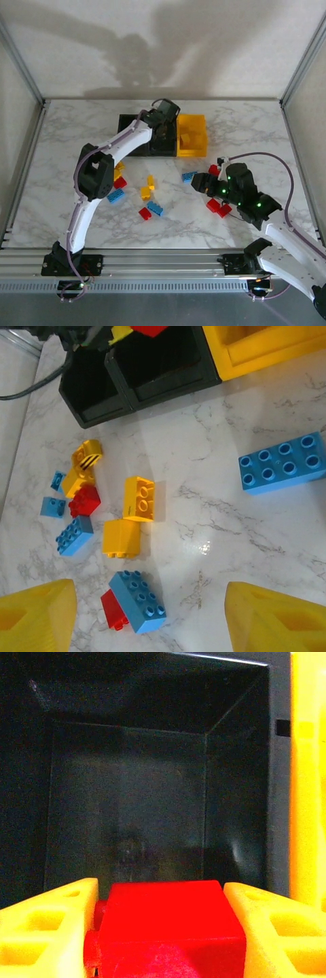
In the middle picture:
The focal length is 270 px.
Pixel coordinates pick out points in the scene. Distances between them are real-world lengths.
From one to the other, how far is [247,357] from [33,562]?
468 mm

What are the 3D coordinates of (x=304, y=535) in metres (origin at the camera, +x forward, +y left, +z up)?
(0.210, -0.109, -0.035)

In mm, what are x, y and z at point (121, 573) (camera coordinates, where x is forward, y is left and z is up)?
(287, 46, -92)

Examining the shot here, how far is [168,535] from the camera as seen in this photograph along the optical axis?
0.967 feet

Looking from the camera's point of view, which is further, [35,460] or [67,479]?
[35,460]

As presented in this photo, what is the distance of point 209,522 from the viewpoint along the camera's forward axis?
0.266 meters

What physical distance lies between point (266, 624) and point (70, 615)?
0.060 m

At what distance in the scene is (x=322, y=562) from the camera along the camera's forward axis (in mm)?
198

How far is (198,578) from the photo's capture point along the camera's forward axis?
258 mm

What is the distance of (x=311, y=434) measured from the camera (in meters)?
0.205

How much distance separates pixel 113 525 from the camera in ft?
1.016

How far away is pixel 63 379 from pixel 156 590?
32.0cm

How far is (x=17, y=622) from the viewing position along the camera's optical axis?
0.201ft

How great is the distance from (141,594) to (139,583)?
0.84 inches

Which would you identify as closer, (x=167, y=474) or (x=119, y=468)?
(x=167, y=474)

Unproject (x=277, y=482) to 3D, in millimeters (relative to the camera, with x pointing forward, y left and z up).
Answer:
(212, -89, 5)

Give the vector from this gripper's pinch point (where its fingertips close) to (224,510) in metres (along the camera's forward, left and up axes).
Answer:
(0.165, -0.063, 0.016)

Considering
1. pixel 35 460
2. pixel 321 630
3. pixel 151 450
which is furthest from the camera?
pixel 35 460

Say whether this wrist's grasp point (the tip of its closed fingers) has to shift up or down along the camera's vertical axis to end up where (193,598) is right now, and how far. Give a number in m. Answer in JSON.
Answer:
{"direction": "down", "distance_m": 0.068}

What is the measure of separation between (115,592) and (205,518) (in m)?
0.124

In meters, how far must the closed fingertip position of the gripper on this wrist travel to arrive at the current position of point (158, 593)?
0.205

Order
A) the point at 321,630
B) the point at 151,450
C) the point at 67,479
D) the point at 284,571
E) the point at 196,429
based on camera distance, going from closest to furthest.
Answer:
the point at 321,630 → the point at 284,571 → the point at 196,429 → the point at 151,450 → the point at 67,479

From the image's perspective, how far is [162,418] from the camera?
344 mm

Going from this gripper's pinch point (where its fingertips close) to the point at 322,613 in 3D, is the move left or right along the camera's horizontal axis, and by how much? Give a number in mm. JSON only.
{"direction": "right", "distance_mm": 45}

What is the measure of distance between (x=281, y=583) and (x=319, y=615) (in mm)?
158

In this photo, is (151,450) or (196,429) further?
(151,450)

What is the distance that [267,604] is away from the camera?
72 mm
